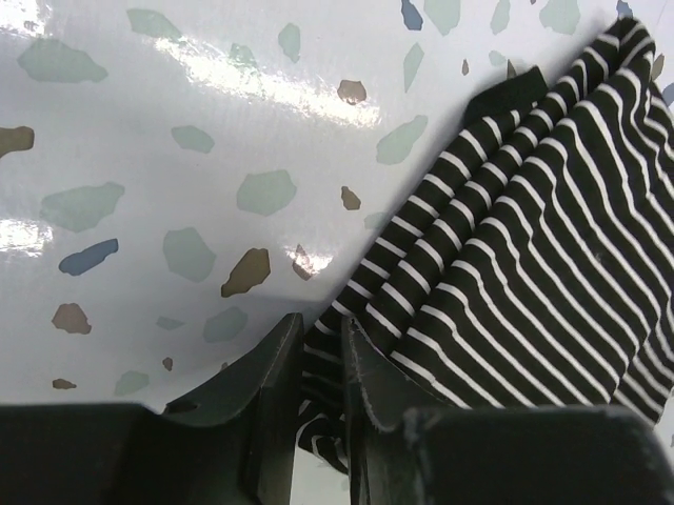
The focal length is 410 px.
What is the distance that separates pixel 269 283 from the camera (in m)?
0.142

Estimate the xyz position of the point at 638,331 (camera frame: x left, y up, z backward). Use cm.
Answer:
(-15.6, -4.0, -21.4)

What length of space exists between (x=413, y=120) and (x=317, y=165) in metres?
0.039

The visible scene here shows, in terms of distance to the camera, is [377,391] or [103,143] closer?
[377,391]

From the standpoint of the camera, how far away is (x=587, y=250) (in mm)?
187

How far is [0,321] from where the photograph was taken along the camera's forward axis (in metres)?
0.111

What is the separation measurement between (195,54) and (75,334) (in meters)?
0.088

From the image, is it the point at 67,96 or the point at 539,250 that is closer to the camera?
the point at 67,96

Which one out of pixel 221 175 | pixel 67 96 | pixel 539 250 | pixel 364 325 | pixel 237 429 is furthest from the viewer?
pixel 539 250

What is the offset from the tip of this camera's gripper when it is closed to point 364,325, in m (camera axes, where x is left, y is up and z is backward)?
(-0.016, -0.001, 0.000)

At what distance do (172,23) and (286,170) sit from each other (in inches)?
1.97

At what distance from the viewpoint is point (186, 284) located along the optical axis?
0.130 metres

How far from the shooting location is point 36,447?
0.103ft

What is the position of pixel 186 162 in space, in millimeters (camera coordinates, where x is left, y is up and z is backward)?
(45, 27, -118)

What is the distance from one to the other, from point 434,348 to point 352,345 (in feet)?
0.143

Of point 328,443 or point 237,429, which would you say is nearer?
point 237,429

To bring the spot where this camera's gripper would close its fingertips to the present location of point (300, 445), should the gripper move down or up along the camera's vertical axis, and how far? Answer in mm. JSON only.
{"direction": "down", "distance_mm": 48}

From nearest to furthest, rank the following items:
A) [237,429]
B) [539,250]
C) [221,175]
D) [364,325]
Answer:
1. [237,429]
2. [221,175]
3. [364,325]
4. [539,250]

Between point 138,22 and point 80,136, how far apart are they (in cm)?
3.3

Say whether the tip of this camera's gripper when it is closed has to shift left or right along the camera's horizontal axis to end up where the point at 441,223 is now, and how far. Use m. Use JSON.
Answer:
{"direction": "right", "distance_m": 0.044}

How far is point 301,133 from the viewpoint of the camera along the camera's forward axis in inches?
5.12

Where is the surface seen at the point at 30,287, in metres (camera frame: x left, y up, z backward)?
(0.086, -0.009, -0.111)

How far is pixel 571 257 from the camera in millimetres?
185

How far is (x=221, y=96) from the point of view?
4.59 inches

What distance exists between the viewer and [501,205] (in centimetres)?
15.4

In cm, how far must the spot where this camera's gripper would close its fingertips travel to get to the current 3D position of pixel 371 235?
3.7

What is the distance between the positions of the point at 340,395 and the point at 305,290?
0.041 meters
